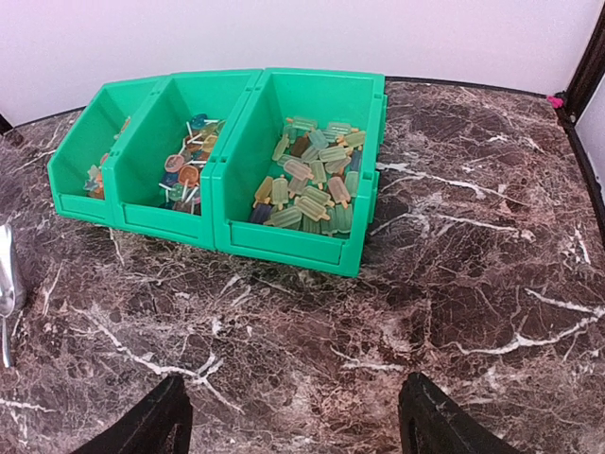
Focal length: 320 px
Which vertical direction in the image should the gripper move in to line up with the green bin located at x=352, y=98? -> up
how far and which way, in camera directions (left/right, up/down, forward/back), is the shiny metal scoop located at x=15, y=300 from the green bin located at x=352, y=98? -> 39.6 centimeters to the left, 21.6 centimeters down, 1.4 centimeters back
